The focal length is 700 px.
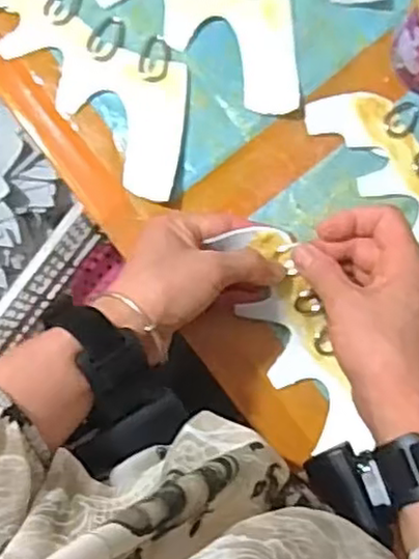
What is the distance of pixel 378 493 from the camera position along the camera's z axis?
0.395 m

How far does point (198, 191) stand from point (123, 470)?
0.710ft

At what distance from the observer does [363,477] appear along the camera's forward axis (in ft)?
1.321

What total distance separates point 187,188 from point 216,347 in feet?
0.376

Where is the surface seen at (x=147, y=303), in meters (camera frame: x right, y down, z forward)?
(-0.034, 0.015, 0.392)

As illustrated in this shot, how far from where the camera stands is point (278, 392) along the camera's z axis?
0.498 meters

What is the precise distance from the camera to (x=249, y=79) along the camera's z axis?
1.710 feet

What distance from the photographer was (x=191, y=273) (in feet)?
1.331

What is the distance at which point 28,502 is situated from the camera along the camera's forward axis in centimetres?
32.0

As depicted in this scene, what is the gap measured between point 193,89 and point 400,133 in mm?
147

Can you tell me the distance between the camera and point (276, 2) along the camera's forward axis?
52.6 centimetres

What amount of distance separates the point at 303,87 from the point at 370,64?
0.050 meters

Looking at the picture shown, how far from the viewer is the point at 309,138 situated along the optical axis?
1.699ft

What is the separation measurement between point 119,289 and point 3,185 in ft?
2.310

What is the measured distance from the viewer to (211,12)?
0.525 metres

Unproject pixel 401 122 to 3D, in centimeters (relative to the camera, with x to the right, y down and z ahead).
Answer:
(13.3, -10.5, 51.8)

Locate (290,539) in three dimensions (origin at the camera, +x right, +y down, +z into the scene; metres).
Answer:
(0.034, 0.107, 0.276)

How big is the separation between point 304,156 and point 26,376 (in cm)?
26.8
